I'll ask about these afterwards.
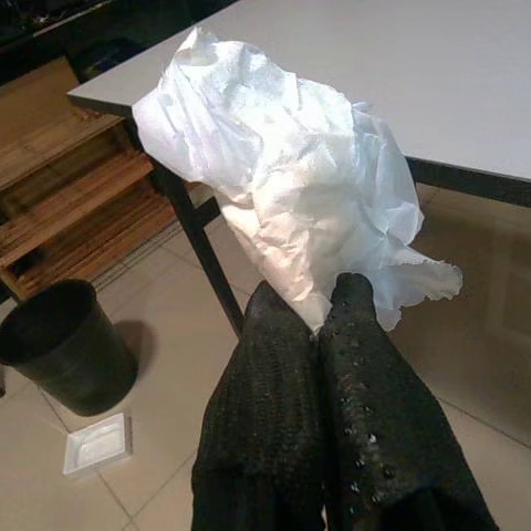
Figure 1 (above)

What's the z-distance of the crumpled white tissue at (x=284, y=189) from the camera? 80 mm
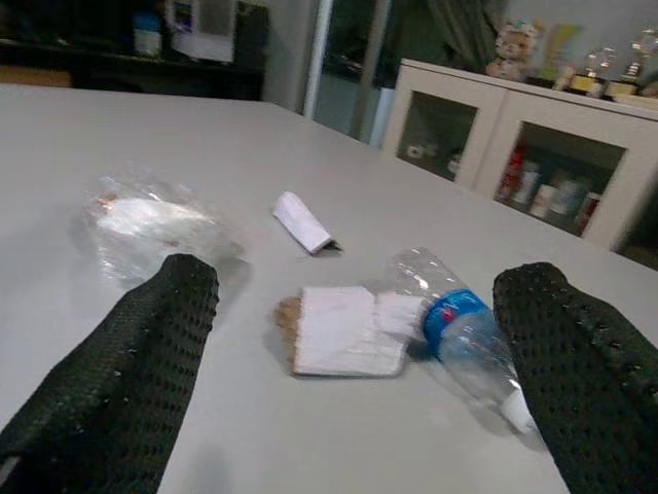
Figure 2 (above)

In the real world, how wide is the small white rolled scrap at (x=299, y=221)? 31 mm
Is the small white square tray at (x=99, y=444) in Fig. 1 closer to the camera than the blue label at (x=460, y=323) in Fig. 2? no
